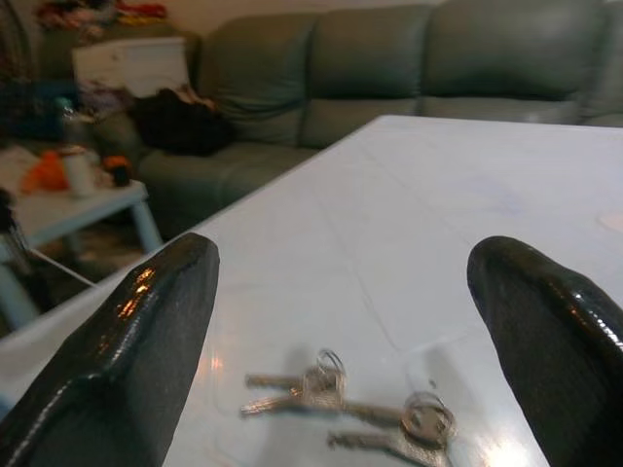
what's the real distance the spot at (381,174) to the spot at (431,418)
(in cm) Format: JSON
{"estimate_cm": 37.8}

Please report the distance between the lens and the spot at (81,175). (in cm) Format: JSON
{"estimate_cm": 116.1}

How far is the spot at (431,418) from me, looking through this camera in cm? Format: JSON
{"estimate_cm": 19.5}

